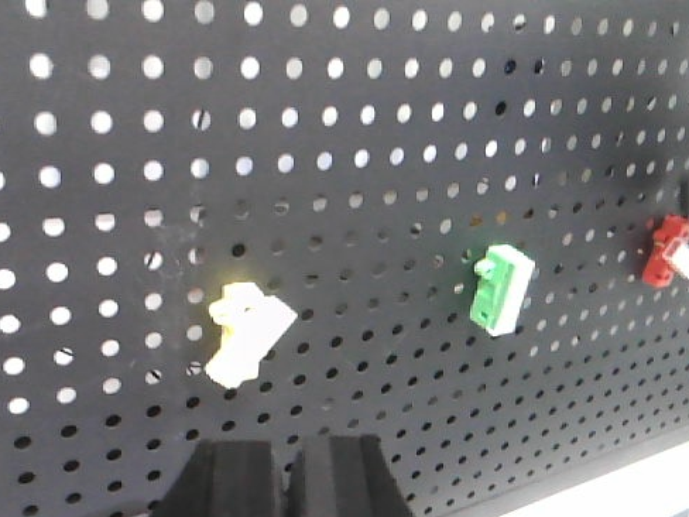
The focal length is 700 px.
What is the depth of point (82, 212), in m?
0.224
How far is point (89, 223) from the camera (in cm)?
22.6
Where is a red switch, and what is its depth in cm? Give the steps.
Pixel: (674, 257)
Edge pixels: (668, 285), (686, 219)
Size in the image = √((686 - 668)² + (285 - 219)²) = 68 px
Physical size ≈ 3.6 cm
Depth = focal length · physical size / size in the image = 700 · 3.6 / 68 = 37.1 cm
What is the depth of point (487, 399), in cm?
36.8
